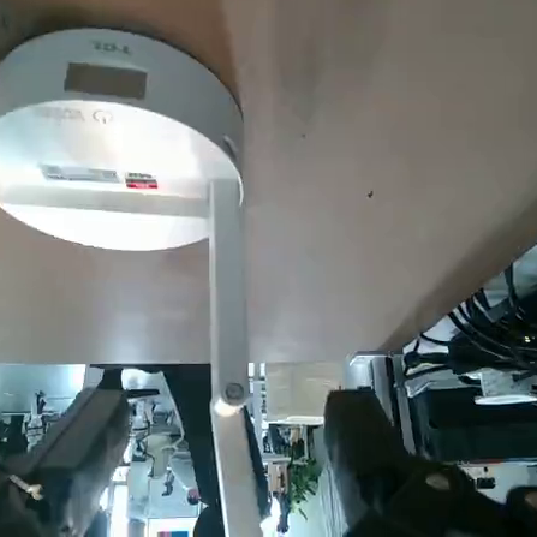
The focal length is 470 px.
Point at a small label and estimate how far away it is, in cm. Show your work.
Pixel: (54, 173)
Edges: (42, 172), (117, 176)
Size in the image = sqrt((117 - 42)^2 + (176 - 172)^2) = 75 px
Real size ≈ 3.2 cm
Distance from the camera = focal length * real size / size in the image = 470 * 3.2 / 75 = 20.1 cm
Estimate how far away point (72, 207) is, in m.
0.223
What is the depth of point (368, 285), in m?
0.416
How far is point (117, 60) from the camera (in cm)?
17.0
